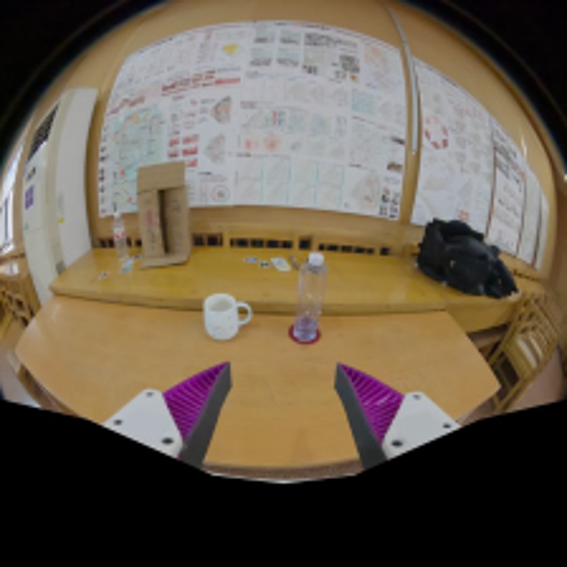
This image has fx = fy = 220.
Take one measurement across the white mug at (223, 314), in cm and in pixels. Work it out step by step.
True span ≈ 10.5 cm
Edges: (207, 298), (236, 327)
Apparent span = √((236 - 207)² + (327 - 298)²) = 41 px
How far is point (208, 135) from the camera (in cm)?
79.4
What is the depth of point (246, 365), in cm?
49.1
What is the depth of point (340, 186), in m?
0.944
